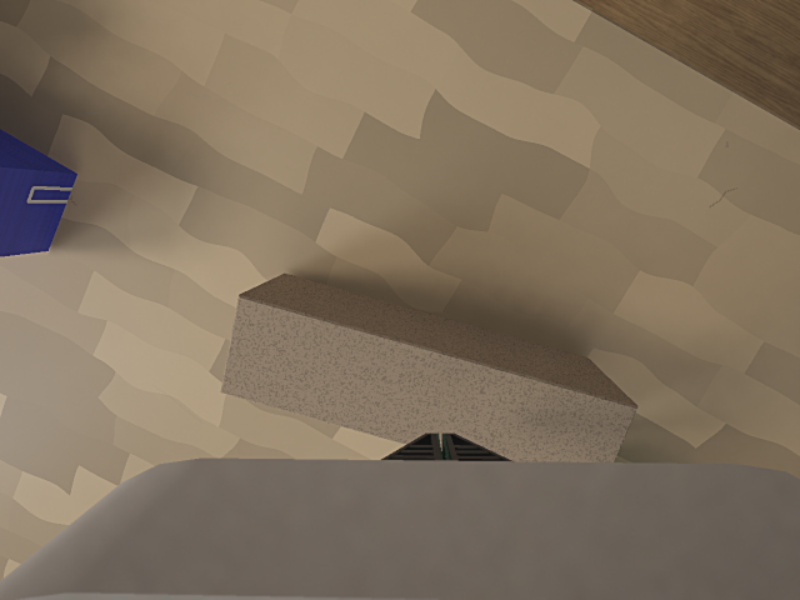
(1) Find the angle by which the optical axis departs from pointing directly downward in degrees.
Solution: roughly 13 degrees
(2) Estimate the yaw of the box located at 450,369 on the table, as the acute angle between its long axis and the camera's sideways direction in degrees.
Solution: roughly 15 degrees
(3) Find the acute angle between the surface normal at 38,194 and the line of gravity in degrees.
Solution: roughly 90 degrees
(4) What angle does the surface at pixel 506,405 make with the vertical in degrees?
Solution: roughly 90 degrees
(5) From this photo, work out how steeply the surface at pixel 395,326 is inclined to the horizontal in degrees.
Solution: roughly 90 degrees
